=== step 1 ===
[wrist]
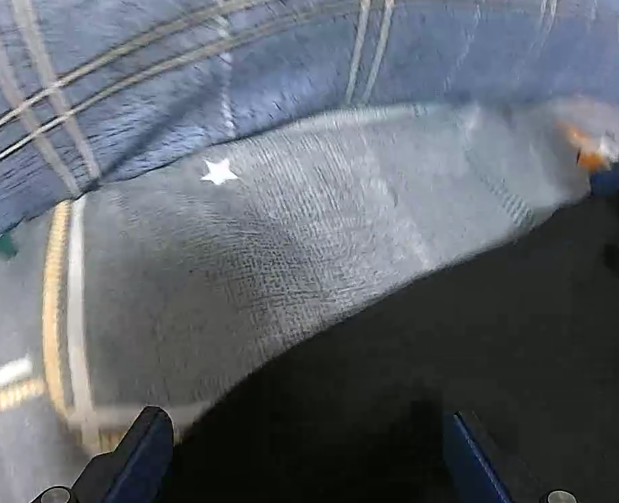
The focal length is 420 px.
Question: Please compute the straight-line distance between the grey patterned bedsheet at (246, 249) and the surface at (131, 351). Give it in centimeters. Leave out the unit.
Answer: 6.1

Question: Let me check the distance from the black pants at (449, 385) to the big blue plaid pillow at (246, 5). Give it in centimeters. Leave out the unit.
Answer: 17.0

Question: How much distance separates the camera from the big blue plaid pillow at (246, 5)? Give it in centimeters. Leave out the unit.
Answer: 15.4

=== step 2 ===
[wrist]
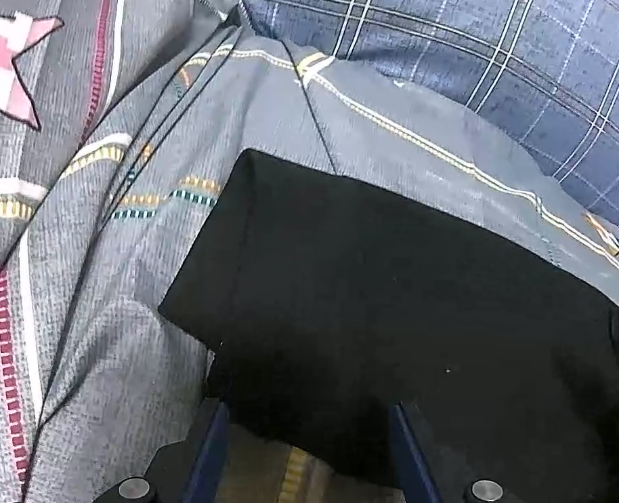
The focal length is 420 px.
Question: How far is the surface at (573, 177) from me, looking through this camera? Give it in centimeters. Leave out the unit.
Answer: 46.7

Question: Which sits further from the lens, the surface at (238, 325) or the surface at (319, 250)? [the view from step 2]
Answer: surface at (319, 250)

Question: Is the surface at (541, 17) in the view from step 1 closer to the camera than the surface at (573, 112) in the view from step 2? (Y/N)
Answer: Y

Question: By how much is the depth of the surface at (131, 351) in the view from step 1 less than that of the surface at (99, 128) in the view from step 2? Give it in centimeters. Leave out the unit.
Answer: 4.8

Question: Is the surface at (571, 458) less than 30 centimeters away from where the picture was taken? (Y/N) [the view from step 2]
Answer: Y

